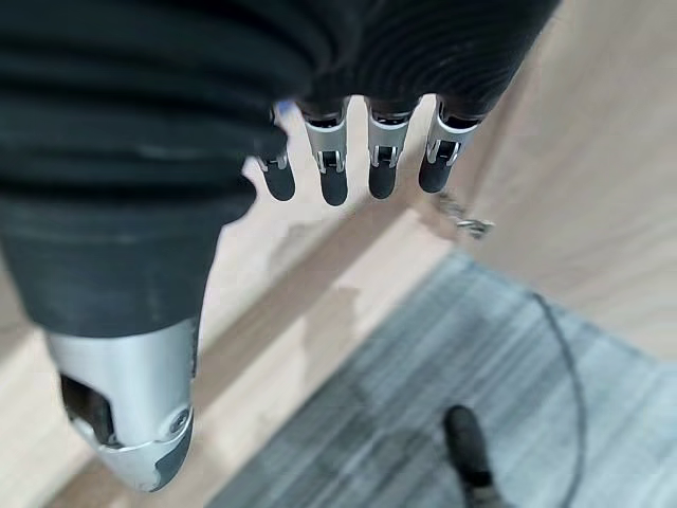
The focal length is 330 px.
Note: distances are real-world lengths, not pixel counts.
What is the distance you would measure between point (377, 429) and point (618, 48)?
0.598 m

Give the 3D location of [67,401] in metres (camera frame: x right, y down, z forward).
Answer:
(-0.051, 0.026, 0.067)

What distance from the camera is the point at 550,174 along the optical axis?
35.2 centimetres

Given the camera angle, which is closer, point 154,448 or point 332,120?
point 154,448

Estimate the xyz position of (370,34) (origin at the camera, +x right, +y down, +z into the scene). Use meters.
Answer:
(0.009, -0.044, 0.062)

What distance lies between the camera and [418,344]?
0.637m

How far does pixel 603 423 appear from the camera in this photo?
1.839ft

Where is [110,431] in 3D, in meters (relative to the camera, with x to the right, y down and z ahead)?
(-0.043, 0.033, 0.068)

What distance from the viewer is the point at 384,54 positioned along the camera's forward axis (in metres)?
0.068

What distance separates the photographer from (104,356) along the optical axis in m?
0.062

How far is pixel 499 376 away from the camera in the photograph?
60.5 centimetres

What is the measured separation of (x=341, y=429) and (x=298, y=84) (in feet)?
2.133

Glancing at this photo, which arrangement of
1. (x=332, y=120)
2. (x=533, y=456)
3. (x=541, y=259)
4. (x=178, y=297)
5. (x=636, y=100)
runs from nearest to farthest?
(x=178, y=297) → (x=332, y=120) → (x=636, y=100) → (x=541, y=259) → (x=533, y=456)

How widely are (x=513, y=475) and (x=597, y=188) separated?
48.8 centimetres

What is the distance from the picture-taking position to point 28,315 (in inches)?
2.33

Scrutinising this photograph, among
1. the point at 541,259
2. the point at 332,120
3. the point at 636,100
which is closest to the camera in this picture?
the point at 332,120

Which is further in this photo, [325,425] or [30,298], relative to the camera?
[325,425]

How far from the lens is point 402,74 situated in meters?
0.075

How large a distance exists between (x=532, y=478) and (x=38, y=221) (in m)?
0.735

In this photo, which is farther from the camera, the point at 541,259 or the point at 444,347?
the point at 444,347

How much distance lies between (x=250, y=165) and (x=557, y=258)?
0.443 m

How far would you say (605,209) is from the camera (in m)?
0.347

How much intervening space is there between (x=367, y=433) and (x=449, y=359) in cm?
20.3
